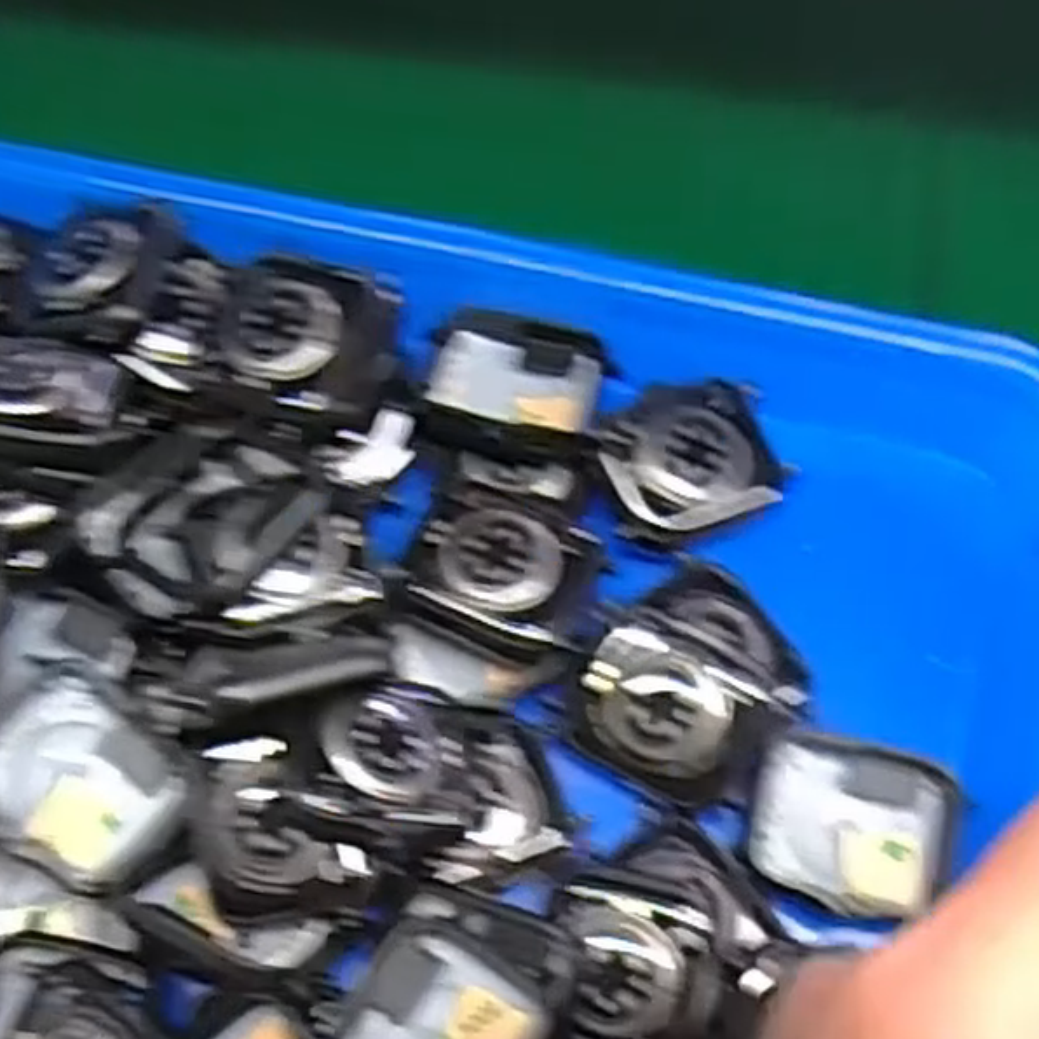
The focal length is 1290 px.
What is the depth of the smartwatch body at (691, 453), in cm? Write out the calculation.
Edge pixels: (607, 496), (761, 424)
Physical size ≈ 4.1 cm
Apparent size = √((761 − 607)² + (496 − 424)²) = 170 px
Depth = focal length × physical size / apparent size = 1290 × 4.1 / 170 = 31.1 cm
